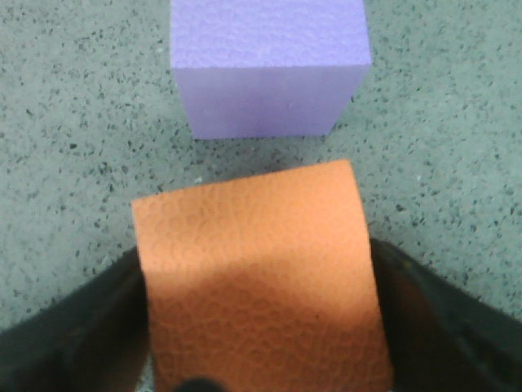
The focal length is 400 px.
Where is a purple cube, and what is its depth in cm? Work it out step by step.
Location: (263, 69)
Edges: (173, 69), (368, 69)
Size in pixels = 368 − 173 = 195 px
True size ≈ 5.9 cm
Depth = focal length × true size / size in pixels = 400 × 5.9 / 195 = 12.1 cm
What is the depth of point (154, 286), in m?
0.094
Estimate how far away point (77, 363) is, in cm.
7.1
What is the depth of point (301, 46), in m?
0.121
